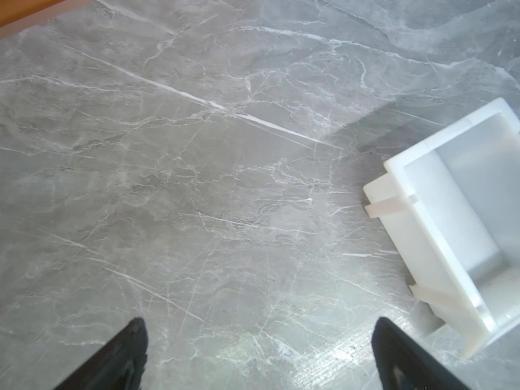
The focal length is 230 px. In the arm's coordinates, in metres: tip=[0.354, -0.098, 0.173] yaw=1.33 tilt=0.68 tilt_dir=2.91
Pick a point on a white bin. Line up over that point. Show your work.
White bin: at (496, 239)
Going straight down, the gripper lands at: (263, 282)
Error right in the picture ≈ 0.257 m
Error up in the picture ≈ 0.040 m
Picture right, in the arm's axes = (cos(yaw), sin(yaw)) = (cos(1.33), sin(1.33)) = (0.238, 0.971)
Picture up, in the arm's axes = (-sin(yaw), cos(yaw)) = (-0.971, 0.238)
Move = error right × picture right + error up × picture up = 0.257 × (0.238, 0.971) + 0.040 × (-0.971, 0.238) = (0.022, 0.259) m
Target = tip + move = (0.354, -0.098) + (0.022, 0.259) = (0.376, 0.161) m
Length of the move = √(0.022² + 0.259²) = 0.260 m
Already lined up (within 0.02 m)? 0.260 ≥ 0.02, so no
